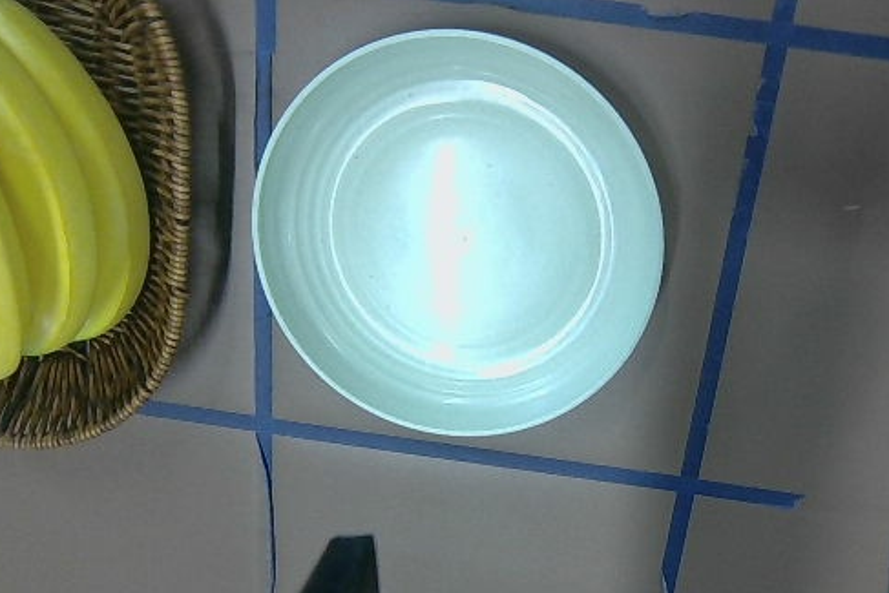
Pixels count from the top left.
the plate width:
19.4 cm.
